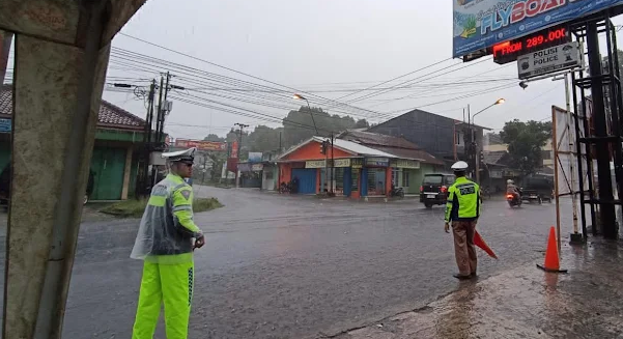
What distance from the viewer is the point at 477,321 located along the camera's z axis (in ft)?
11.2

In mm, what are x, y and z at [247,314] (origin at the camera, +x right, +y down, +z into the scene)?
(-673, 1523, 3719)

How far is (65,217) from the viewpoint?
1639 millimetres

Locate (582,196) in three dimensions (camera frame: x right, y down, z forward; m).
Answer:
(6.57, 0.66, 8.50)

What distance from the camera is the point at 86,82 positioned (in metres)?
1.65

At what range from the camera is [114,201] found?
18.0 meters

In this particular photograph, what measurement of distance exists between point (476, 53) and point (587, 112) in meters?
4.23

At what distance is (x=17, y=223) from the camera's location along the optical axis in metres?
1.51

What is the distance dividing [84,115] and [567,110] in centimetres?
948

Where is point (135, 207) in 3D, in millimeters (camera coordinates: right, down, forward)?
(-7202, 1574, 14638)

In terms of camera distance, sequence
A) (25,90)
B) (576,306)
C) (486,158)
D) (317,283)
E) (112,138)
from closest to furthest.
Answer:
(25,90) → (576,306) → (317,283) → (112,138) → (486,158)

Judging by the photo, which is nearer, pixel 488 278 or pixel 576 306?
pixel 576 306

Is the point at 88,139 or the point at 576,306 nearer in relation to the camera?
the point at 88,139

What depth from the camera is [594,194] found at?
888cm

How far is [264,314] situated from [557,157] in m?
7.43

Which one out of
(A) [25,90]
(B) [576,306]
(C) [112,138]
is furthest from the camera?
(C) [112,138]

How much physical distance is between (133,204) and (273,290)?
13135 mm

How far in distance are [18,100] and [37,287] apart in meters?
0.80

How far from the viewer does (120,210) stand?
14.1 meters

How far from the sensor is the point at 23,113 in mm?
1498

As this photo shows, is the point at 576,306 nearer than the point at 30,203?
No

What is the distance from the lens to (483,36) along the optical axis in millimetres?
11371

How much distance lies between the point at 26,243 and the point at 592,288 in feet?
19.0
